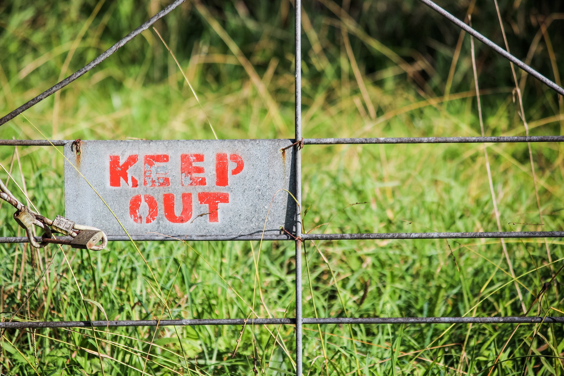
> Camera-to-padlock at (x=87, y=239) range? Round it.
approximately 0.70 m
